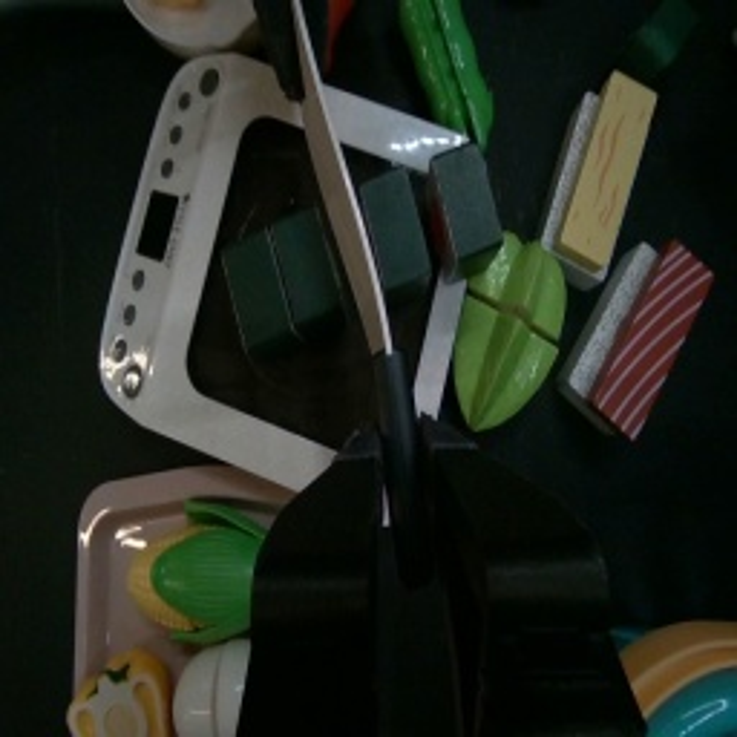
Question: Give me the width of the tan block at (600,159), please. Report lengths in millimeters. Format: JSON
Answer: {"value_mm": 41}

Question: Depth of the striped block at (657,318) from the viewer, in millimeters? Format: JSON
Answer: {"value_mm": 240}

Question: Tell me the distance between the camera and the green slice at (513,323). Report lengths in millimeters. Format: JSON
Answer: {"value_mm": 233}

